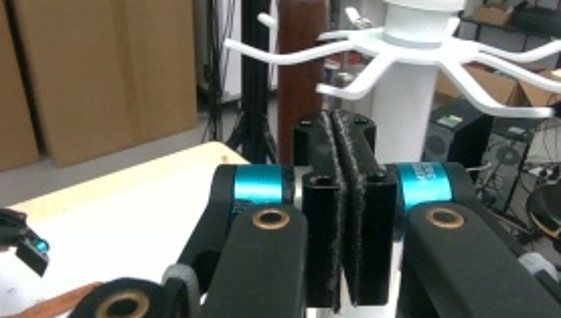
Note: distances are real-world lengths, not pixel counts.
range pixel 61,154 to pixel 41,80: 0.38 metres
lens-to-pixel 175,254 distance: 0.65 metres
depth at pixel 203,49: 2.49 metres
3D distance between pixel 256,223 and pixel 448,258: 0.03 metres
